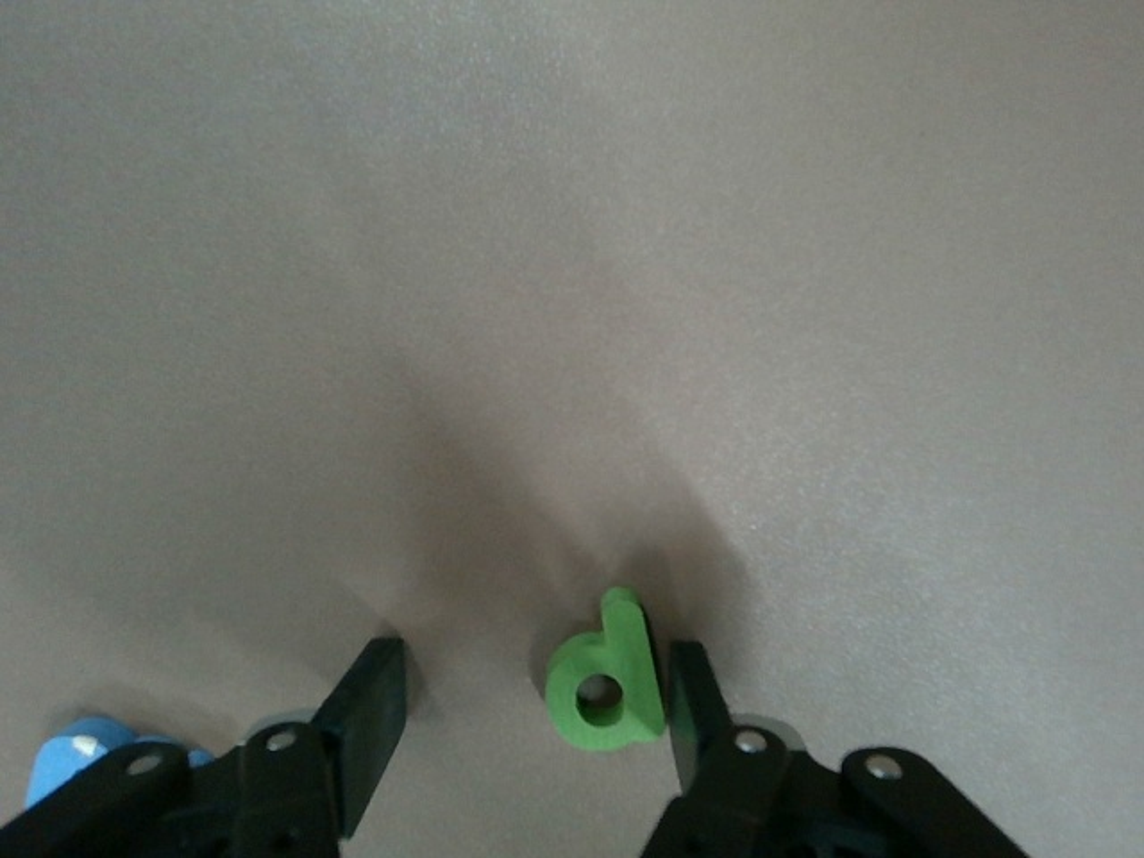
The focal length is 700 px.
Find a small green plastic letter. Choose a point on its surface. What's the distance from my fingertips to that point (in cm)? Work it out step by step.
Where the fingertips would meet: pixel (534, 698), depth ≈ 16.4 cm
Small green plastic letter: pixel (614, 653), depth ≈ 14.3 cm
Ahead = object depth − fingertip depth = 14.3 − 16.4 = -2.1 cm
Right of the fingertips ≈ 1.8 cm
Down from the fingertips ≈ -1.8 cm
Total distance = √(ahead² + right² + down²) = √((-2.1)² + 1.8² + (-1.8)²) = 3.3 cm
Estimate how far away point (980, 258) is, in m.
0.137
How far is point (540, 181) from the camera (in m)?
0.138
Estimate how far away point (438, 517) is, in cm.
14.8
